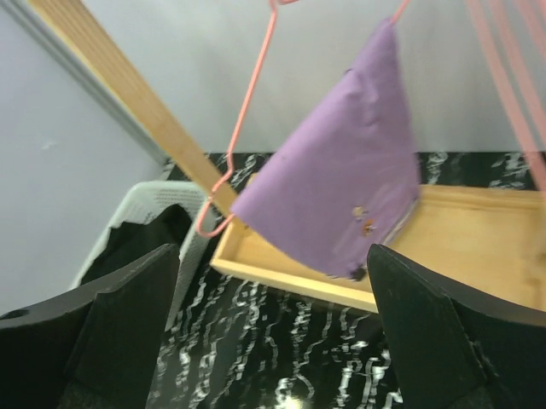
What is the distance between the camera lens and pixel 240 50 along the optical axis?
2.061 ft

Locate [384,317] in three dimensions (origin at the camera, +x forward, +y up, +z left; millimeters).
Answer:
(129, -42, -42)

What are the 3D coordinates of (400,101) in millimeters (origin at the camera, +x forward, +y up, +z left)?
(411, 132, -154)

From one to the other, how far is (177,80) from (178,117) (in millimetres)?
138

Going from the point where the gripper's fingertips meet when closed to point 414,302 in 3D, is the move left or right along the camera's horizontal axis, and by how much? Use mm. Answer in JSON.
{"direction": "right", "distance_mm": 44}

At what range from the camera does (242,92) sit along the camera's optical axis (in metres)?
0.72

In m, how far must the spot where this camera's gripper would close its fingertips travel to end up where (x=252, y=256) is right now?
0.58

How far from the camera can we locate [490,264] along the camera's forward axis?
535 millimetres

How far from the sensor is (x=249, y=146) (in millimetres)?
896

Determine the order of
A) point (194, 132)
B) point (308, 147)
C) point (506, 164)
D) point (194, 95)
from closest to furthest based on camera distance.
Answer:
point (308, 147) → point (506, 164) → point (194, 95) → point (194, 132)

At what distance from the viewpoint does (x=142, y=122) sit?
483mm

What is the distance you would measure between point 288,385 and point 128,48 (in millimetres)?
741

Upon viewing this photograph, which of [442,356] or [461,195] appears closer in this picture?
[442,356]

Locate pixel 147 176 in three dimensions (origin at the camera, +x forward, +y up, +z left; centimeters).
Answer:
(104.1, 9.8, 40.4)

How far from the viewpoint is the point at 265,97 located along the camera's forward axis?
0.71m

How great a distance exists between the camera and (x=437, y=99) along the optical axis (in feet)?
1.93

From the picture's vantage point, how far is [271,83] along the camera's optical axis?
0.68m

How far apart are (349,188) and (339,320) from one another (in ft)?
0.89

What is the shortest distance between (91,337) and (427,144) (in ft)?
2.38

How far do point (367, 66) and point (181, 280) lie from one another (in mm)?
546

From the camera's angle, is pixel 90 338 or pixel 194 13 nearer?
pixel 90 338

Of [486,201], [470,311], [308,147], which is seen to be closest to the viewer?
[470,311]

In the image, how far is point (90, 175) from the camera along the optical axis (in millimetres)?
880

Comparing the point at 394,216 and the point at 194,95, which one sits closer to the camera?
the point at 394,216

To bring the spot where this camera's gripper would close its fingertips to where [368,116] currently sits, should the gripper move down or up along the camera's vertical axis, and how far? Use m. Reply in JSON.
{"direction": "up", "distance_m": 0.126}

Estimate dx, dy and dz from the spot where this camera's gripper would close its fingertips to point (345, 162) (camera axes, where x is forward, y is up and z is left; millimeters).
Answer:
(250, 74, -84)

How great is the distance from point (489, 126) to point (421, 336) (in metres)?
0.64
